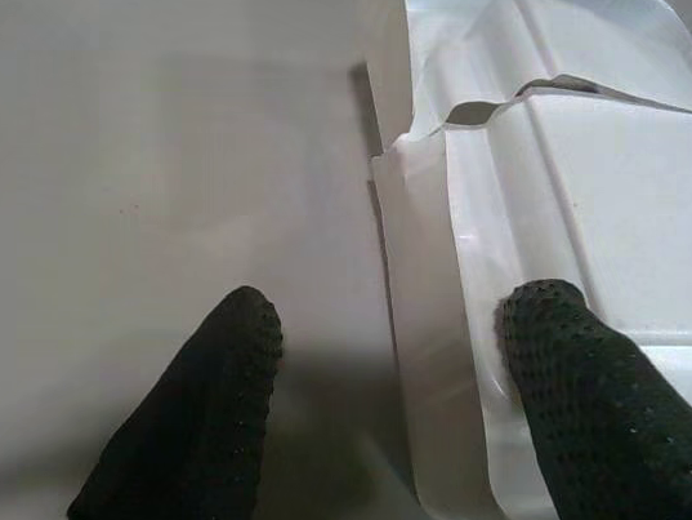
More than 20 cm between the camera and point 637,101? No.
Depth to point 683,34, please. 15.4 cm.
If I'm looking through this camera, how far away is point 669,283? 10.4 cm.
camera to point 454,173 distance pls 11.5 cm.
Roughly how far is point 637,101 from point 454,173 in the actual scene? 5.6 cm.
